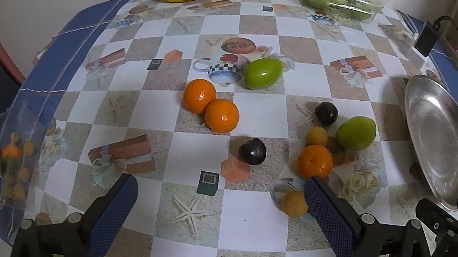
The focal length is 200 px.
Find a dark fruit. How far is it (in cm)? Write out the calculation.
Position in the image: (252, 152)
Endpoints: (242, 159), (265, 146)
Size in pixels = √((265 − 242)² + (159 − 146)²) = 26 px
Actual size ≈ 2.6 cm
Depth = focal length × actual size / size in pixels = 200 × 2.6 / 26 = 20.0 cm
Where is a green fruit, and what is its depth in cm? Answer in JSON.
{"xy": [356, 135], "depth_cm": 17.4}
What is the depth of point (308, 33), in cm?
30.0
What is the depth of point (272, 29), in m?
0.31
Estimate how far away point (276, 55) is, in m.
0.28
